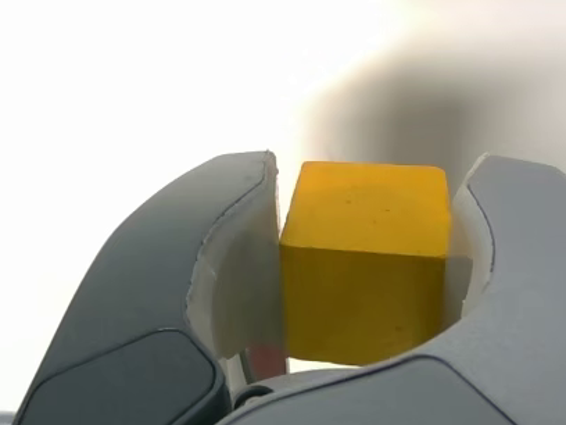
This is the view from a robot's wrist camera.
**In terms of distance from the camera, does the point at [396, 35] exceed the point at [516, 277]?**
yep

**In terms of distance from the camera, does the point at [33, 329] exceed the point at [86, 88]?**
yep

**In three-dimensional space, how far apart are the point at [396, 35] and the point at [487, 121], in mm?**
53 millimeters

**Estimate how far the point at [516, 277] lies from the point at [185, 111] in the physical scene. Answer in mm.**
197 millimeters

